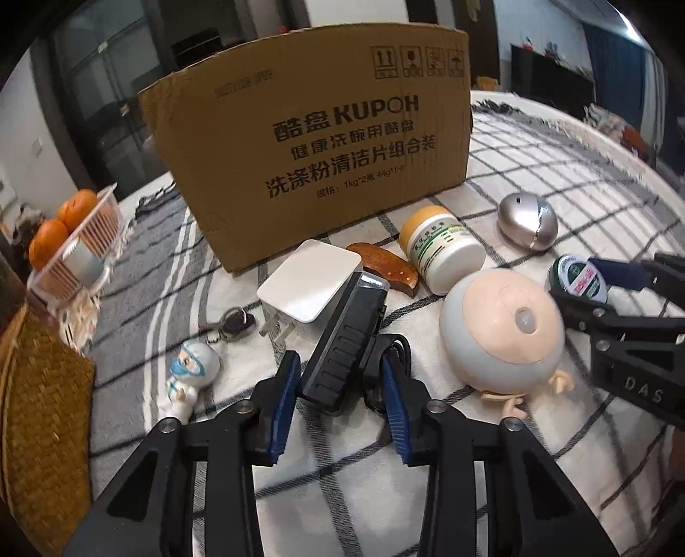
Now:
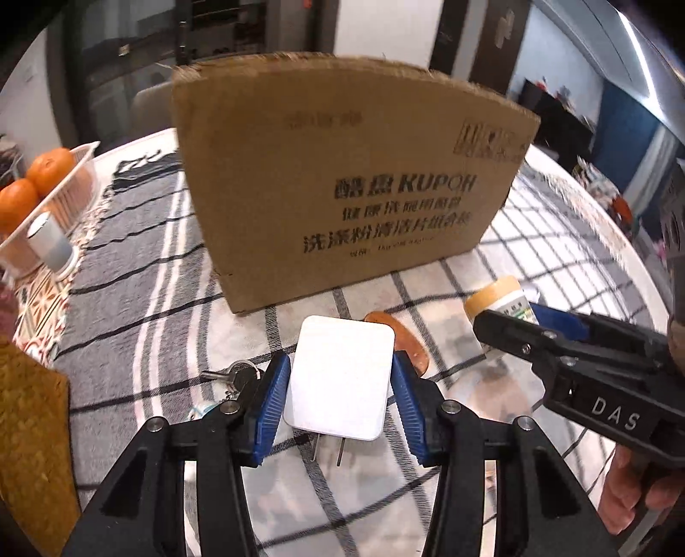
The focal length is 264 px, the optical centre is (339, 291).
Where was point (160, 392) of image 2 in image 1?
[166, 351]
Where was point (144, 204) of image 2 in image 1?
[162, 222]
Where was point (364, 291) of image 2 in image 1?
[350, 233]
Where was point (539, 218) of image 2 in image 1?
[540, 152]
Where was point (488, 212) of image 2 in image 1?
[455, 134]
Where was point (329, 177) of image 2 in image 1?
[266, 123]
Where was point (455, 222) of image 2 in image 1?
[421, 147]
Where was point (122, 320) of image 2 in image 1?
[142, 305]
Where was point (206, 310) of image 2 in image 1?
[208, 279]
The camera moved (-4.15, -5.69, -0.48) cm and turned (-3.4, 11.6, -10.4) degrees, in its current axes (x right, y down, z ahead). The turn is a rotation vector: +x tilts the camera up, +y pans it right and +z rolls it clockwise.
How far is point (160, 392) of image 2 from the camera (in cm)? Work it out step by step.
Match in image 1: (166, 351)
Lens distortion: too large to triangulate
Depth by eye ≈ 13.6 cm
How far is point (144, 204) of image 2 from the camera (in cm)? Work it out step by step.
Match in image 1: (162, 222)
Lens distortion: too large to triangulate
Depth by eye ≈ 24.1 cm
